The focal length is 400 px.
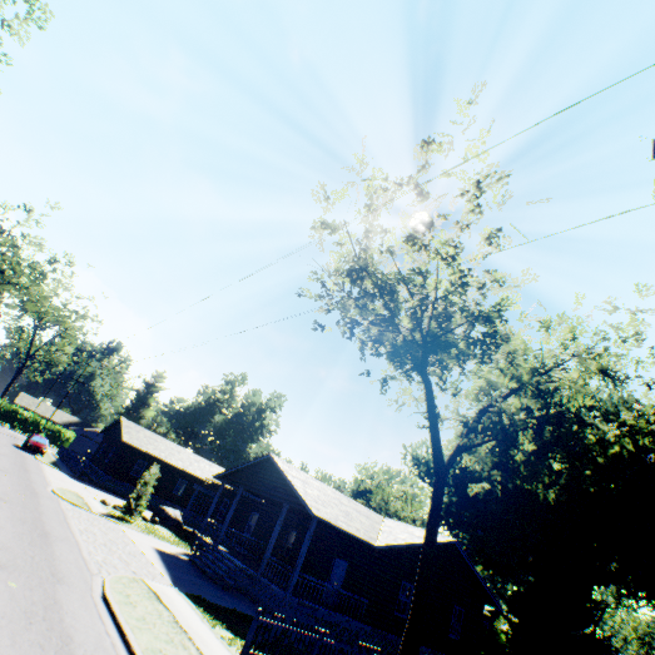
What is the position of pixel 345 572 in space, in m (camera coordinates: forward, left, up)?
(22.03, -0.88, -13.36)

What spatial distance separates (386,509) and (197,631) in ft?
236

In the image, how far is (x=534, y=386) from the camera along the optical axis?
17512 mm

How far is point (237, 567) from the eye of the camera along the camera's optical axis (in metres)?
20.0

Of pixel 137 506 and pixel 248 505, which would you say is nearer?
pixel 137 506

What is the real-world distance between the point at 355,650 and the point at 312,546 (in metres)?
11.9

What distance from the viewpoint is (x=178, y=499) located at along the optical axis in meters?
42.0

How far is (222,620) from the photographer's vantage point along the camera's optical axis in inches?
541

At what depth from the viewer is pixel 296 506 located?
20.2 metres

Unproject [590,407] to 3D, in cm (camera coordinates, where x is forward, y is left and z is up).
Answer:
(3834, -2385, -731)

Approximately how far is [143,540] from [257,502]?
36.5 feet

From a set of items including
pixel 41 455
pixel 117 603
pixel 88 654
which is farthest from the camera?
pixel 41 455

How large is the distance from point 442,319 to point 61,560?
1581cm

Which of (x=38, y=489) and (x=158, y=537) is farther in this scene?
(x=158, y=537)

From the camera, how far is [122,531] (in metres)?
20.5

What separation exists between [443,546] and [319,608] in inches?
371

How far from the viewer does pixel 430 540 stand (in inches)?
556

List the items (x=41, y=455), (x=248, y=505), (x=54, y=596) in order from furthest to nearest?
(x=41, y=455), (x=248, y=505), (x=54, y=596)

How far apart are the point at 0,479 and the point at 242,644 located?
15485 mm

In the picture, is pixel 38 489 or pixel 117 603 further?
pixel 38 489

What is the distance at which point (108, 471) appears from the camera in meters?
38.1

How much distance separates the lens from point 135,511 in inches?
991

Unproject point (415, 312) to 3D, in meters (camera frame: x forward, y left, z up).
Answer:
(14.43, -3.06, 0.53)
